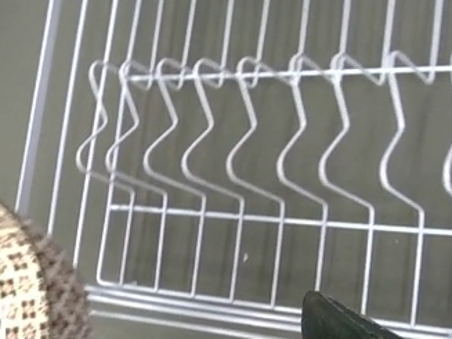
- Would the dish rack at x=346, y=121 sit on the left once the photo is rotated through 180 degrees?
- Yes
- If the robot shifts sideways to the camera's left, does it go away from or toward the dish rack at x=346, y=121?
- Away from
